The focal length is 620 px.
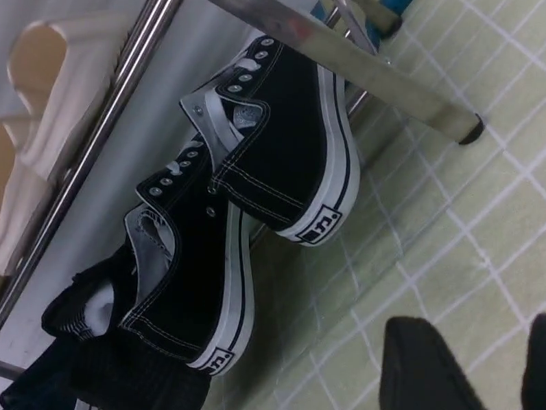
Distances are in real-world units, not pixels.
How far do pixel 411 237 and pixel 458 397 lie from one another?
364 millimetres

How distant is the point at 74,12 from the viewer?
63.6 centimetres

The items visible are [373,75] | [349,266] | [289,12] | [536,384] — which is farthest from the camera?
[349,266]

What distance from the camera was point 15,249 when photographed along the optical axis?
54.5 centimetres

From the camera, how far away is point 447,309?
37.5 cm

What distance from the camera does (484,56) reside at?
1.526 ft

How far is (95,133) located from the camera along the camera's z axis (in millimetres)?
498

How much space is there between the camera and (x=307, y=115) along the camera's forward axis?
1.319 feet

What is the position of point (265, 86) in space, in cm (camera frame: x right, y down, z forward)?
(-0.5, -8.1, 42.7)

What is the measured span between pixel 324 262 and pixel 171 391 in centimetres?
16.7

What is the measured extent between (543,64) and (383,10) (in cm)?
24.4

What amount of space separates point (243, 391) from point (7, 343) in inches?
20.41

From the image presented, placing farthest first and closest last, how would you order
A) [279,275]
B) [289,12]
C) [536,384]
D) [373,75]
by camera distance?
[279,275], [373,75], [289,12], [536,384]

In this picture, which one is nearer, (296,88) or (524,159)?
(524,159)

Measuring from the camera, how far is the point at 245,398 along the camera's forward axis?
1.789 ft

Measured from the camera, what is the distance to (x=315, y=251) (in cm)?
56.1

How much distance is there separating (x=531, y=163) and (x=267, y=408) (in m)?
0.28

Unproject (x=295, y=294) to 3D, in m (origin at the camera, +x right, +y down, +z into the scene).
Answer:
(0.020, 0.080, 0.555)

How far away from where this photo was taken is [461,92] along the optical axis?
1.541ft

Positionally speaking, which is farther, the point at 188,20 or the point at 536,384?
the point at 188,20

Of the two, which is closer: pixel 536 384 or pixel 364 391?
pixel 536 384

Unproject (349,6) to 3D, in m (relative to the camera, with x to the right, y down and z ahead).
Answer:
(0.071, -0.185, 0.593)

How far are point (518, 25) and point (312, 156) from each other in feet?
0.60
